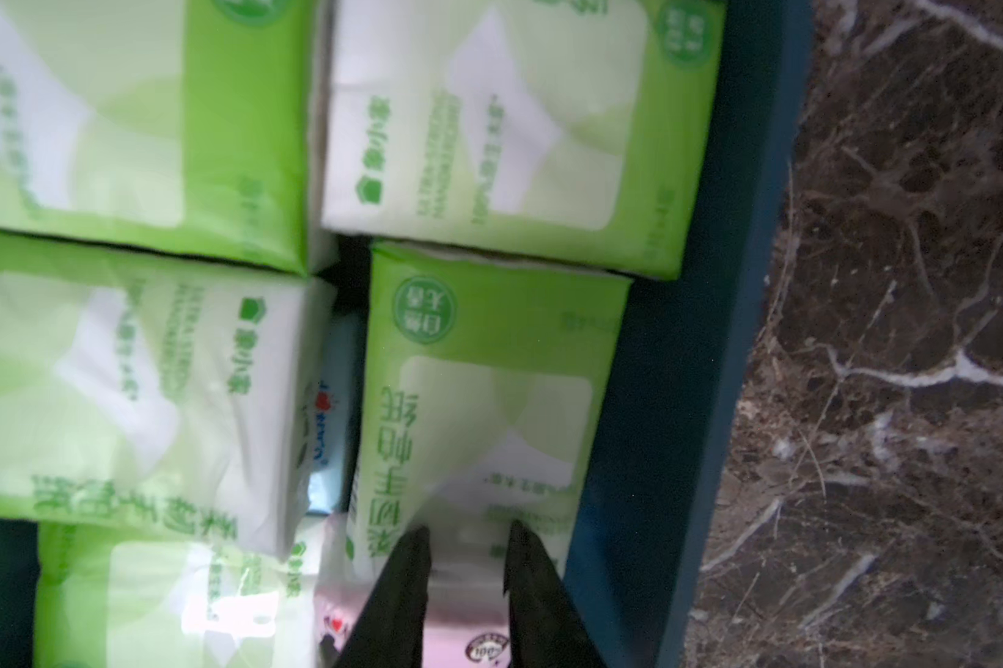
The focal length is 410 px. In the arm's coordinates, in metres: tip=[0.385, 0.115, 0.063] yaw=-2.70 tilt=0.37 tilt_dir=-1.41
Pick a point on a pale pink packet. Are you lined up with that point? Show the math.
Pale pink packet: at (466, 628)
Going straight down, the gripper lands at: (465, 547)
Offset right in the picture: about 0.000 m
Offset up in the picture: about -0.018 m
Picture right, in the arm's axes = (cos(yaw), sin(yaw)) = (cos(-2.70), sin(-2.70)) = (-0.904, -0.427)
Picture up, in the arm's axes = (-sin(yaw), cos(yaw)) = (0.427, -0.904)
Move = offset right * picture right + offset up * picture up = 0.000 * (-0.904, -0.427) + (-0.018) * (0.427, -0.904) = (-0.008, 0.016) m
Goal = tip + move = (0.385, 0.115) + (-0.008, 0.016) = (0.377, 0.131) m
Distance to move = sqrt((-0.008)^2 + 0.016^2) = 0.018 m
Lined up (within 0.02 m)? 0.018 < 0.02, so yes
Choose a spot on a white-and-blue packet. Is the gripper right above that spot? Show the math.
White-and-blue packet: at (335, 419)
Going straight down, the gripper lands at: (465, 547)
Offset right in the picture: about -0.032 m
Offset up in the picture: about 0.024 m
Picture right, in the arm's axes = (cos(yaw), sin(yaw)) = (cos(-2.70), sin(-2.70)) = (-0.904, -0.427)
Picture up, in the arm's axes = (-sin(yaw), cos(yaw)) = (0.427, -0.904)
Move = offset right * picture right + offset up * picture up = -0.032 * (-0.904, -0.427) + 0.024 * (0.427, -0.904) = (0.039, -0.008) m
Goal = tip + move = (0.385, 0.115) + (0.039, -0.008) = (0.424, 0.107) m
Distance to move = sqrt(0.039^2 + (-0.008)^2) = 0.040 m
Lined up (within 0.02 m)? 0.040 >= 0.02, so no
